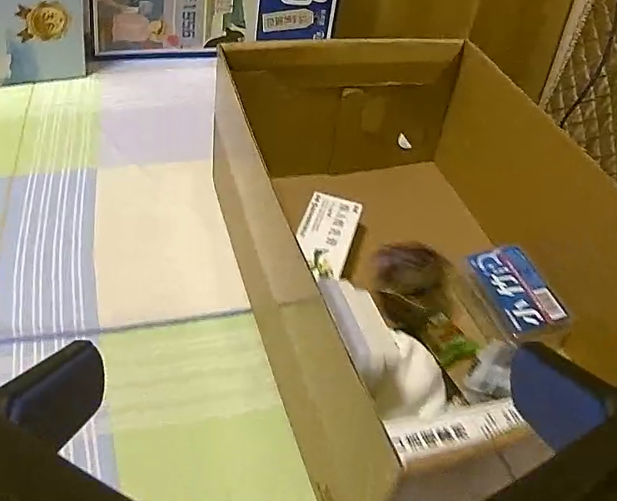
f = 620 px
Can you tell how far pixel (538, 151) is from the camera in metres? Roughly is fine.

0.43

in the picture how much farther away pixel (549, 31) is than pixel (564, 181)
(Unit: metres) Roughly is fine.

0.54

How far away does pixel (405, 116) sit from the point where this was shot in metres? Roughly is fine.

0.53

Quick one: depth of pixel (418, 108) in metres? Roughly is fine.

0.52

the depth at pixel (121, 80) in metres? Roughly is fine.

0.62

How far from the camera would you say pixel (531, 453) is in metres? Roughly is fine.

0.24

